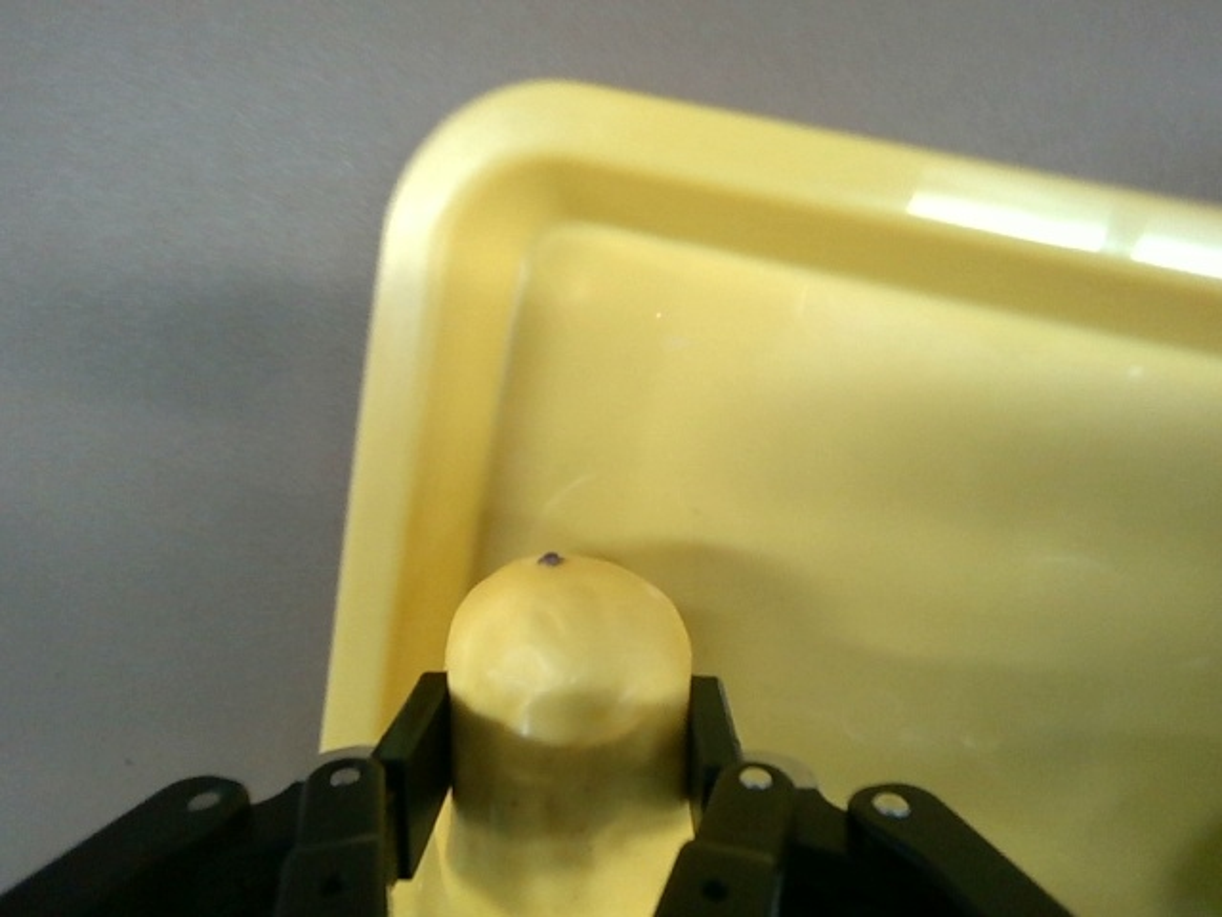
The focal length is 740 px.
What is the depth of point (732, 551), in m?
0.197
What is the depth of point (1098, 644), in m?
0.191
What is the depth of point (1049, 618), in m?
0.191
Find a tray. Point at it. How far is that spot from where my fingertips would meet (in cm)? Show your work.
Where the fingertips would meet: at (570, 746), depth ≈ 16.4 cm
Tray: at (875, 396), depth ≈ 18.6 cm
Ahead = object depth − fingertip depth = 18.6 − 16.4 = 2.2 cm
Right of the fingertips ≈ 7.5 cm
Down from the fingertips ≈ -8.0 cm
Total distance = √(ahead² + right² + down²) = √(2.2² + 7.5² + (-8.0)²) = 11.2 cm
